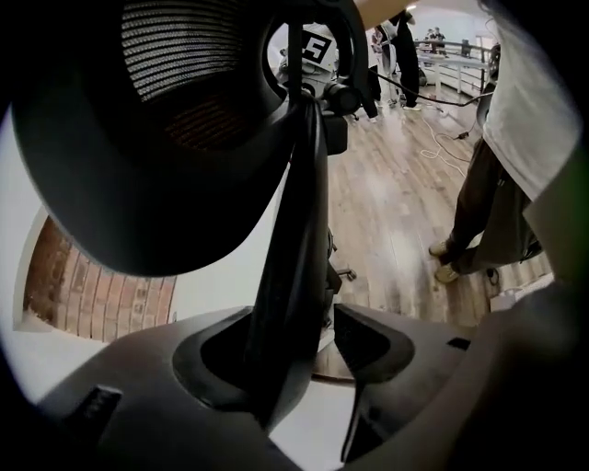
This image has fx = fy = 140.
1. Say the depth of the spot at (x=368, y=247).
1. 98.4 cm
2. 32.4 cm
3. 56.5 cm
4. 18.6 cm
1
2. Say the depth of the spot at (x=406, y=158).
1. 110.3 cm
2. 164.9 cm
1
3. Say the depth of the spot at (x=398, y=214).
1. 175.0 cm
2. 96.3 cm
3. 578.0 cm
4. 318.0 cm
2
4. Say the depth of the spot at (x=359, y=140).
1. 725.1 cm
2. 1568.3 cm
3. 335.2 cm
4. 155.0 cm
4
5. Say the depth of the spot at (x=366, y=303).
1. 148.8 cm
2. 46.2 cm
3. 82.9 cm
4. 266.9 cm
3
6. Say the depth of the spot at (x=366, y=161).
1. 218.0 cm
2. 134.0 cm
2
